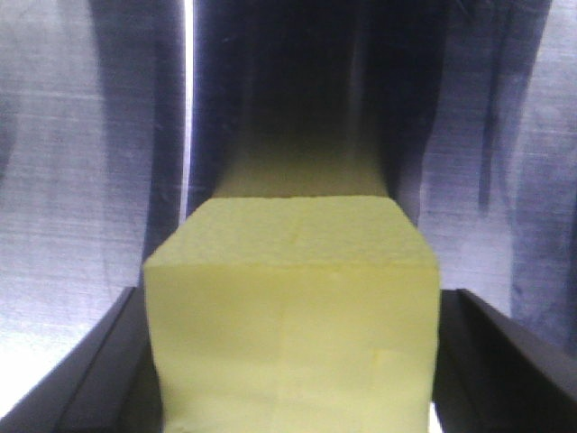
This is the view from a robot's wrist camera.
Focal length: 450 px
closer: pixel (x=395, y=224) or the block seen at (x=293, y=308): the block seen at (x=293, y=308)
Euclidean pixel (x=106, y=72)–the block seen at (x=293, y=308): 9.7 cm
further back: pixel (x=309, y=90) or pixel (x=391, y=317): pixel (x=309, y=90)
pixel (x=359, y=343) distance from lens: 7.8 cm
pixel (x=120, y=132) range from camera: 13.8 cm
